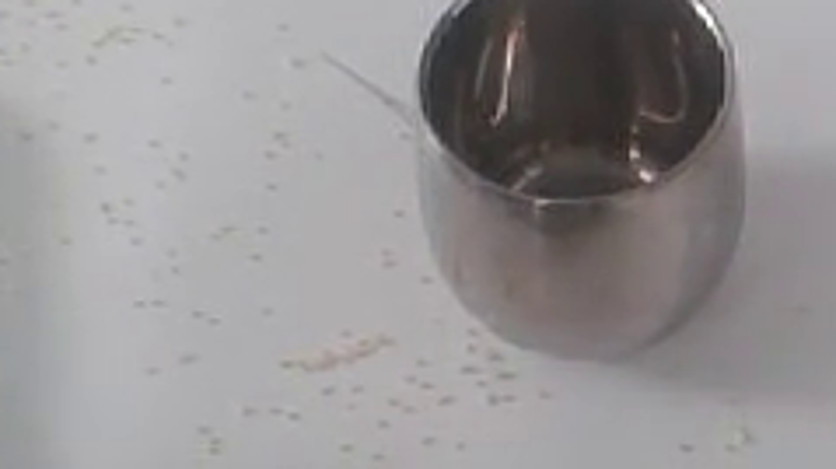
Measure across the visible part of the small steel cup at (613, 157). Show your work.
True size ≈ 6.7 cm
Endpoints: (421, 157), (739, 157)
Size in the image = 739 - 421 = 318 px
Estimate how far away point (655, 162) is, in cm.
41.4
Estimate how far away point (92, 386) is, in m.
0.422
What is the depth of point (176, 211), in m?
0.447
